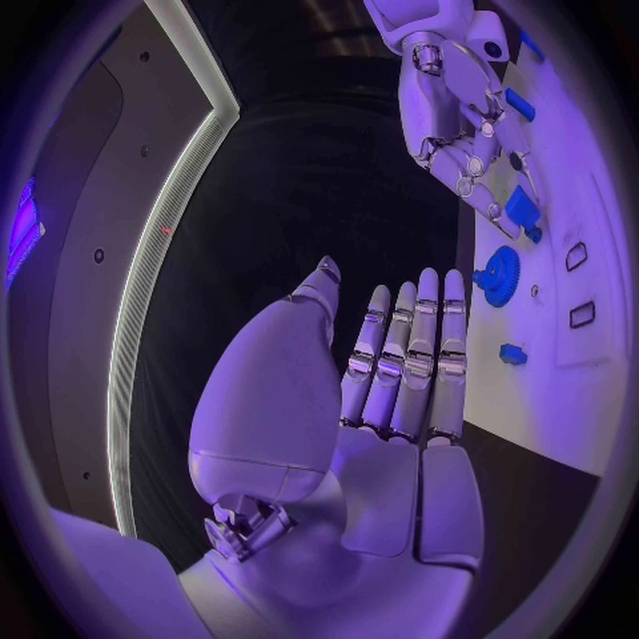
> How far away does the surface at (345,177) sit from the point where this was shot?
Around 67.6 cm.
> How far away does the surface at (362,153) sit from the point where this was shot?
Around 68.3 cm.
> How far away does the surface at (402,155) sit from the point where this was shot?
Around 63.3 cm.
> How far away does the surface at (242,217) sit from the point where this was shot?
Around 76.2 cm.
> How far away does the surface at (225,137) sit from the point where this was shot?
Around 102.7 cm.
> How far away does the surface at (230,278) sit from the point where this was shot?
Around 70.8 cm.
